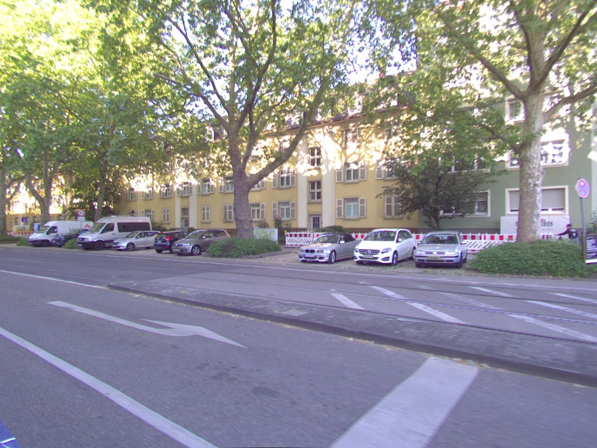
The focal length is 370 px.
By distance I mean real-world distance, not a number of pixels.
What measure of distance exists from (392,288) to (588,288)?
4735 millimetres

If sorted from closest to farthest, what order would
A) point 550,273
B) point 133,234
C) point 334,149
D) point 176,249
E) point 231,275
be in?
point 231,275 → point 550,273 → point 176,249 → point 133,234 → point 334,149

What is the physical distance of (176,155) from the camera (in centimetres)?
3457

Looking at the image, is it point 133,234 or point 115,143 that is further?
point 133,234

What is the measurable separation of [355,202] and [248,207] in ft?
38.0

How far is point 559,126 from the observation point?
2339cm

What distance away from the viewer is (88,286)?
30.1ft

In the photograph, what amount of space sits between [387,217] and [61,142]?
78.5 ft

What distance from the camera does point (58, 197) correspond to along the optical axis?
2226 inches

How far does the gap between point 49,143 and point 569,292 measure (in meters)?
28.6

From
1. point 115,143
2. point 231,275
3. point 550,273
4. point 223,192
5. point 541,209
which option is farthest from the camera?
point 223,192

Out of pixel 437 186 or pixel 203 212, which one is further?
pixel 203 212

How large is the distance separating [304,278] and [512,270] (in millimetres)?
7429

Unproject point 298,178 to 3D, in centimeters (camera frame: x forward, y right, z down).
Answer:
(3346, -1, -400)

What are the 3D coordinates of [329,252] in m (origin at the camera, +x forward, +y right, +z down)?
(17.17, 1.40, 1.26)

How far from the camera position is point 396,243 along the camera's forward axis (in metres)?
16.7

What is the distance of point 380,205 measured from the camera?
1169 inches

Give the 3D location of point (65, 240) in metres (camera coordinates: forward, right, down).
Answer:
(31.22, -20.35, 1.42)

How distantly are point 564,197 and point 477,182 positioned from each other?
5961 millimetres

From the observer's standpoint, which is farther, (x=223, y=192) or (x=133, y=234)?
(x=223, y=192)

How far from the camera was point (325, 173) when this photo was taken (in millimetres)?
32042

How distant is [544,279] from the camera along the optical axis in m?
12.1

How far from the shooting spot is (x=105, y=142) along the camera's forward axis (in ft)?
82.8
